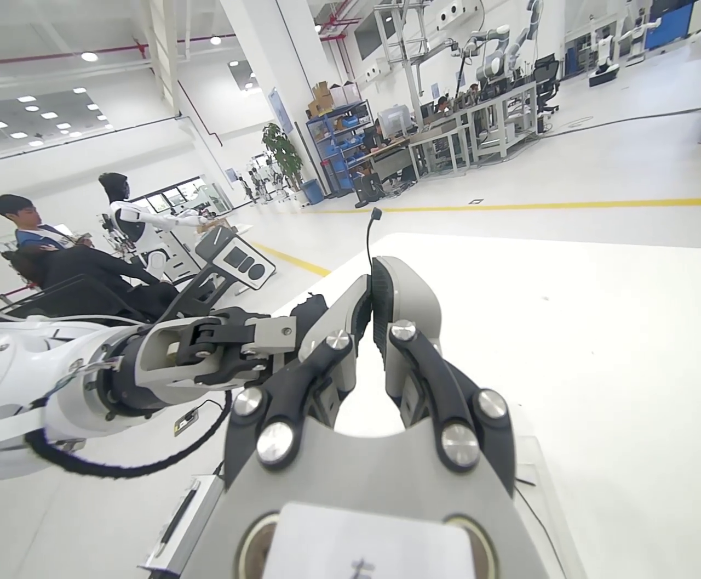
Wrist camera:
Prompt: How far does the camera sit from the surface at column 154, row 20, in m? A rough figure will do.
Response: 4.68

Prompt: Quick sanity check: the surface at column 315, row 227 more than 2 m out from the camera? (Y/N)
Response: Y

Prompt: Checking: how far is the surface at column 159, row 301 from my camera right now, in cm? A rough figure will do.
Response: 193

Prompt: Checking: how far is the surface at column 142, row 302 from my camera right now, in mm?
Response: 1797

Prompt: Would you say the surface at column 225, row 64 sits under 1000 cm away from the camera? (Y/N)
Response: Y

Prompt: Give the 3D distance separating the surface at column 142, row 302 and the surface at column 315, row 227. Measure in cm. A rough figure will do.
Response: 249

